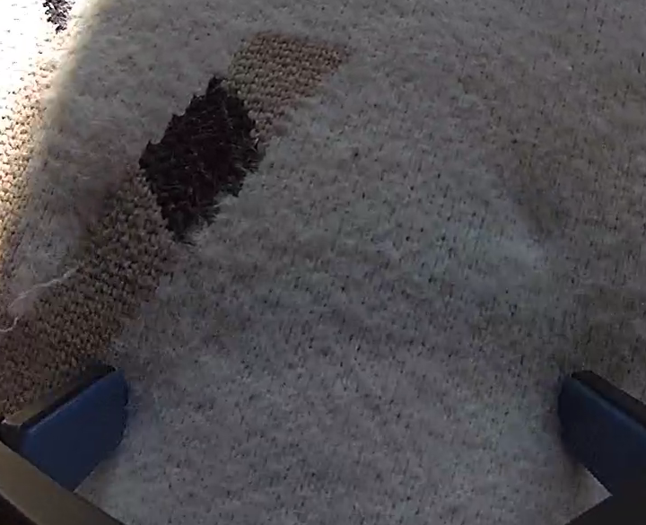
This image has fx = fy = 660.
(1) Please tell me the depth of pixel (546,102) as seen from the camera.
1. 0.259 m
2. 0.060 m
3. 0.098 m
4. 0.159 m
Solution: 4
(2) Please verify whether the lens is less than 0.29 m from pixel (314,281).
1. Yes
2. No
Solution: 1
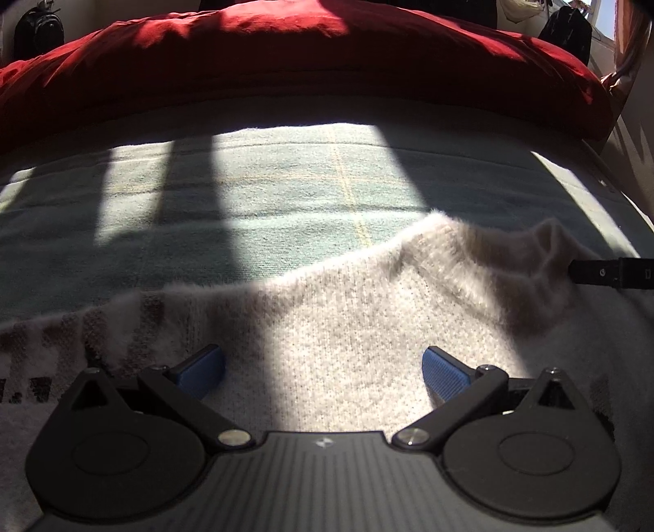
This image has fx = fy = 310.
(3) Please tell me the depth of pixel (69,261) as seen from the camera.
1. 0.059 m
2. 0.178 m
3. 0.310 m
4. 0.103 m
Solution: 2
(4) Please verify whether the lens is less than 0.1 m from pixel (432,282).
1. No
2. Yes
Solution: 1
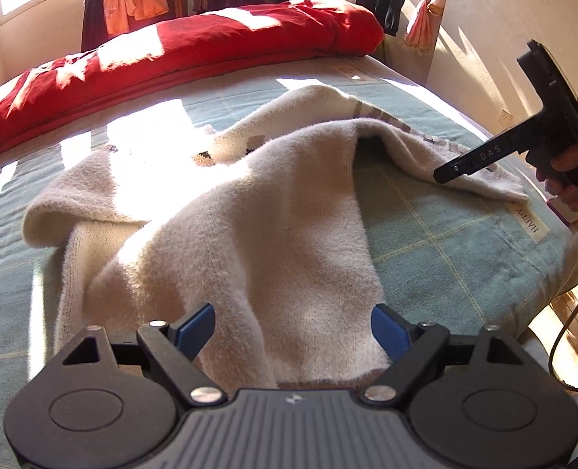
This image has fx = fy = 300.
(5) Please tell me the depth of pixel (256,41) as seen from the camera.
1. 1.102 m
2. 0.721 m
3. 0.471 m
4. 0.308 m
Solution: 2
(6) Please verify whether the lens is less than 0.5 m from pixel (535,352).
1. Yes
2. No
Solution: 1
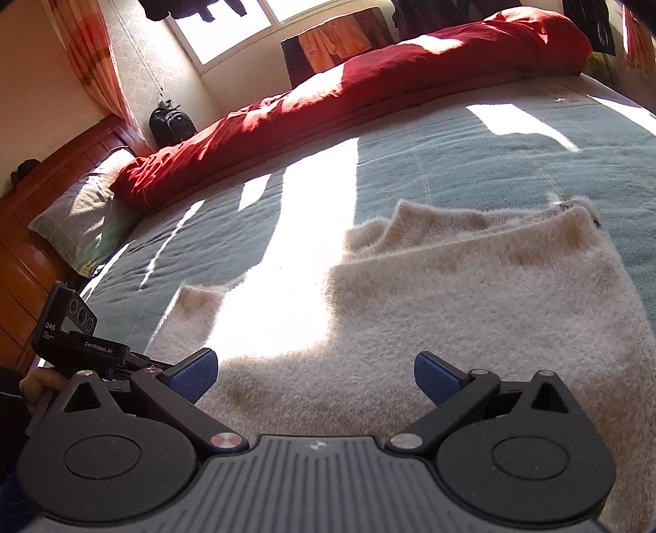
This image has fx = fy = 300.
(7) Please tell me the depth of pixel (304,24) as seen from the camera.
1. 1.168 m
2. 3.617 m
3. 1.702 m
4. 2.481 m
Solution: 3
(8) Please verify whether the lens is less than 0.3 m from pixel (500,73).
1. No
2. Yes
Solution: 1
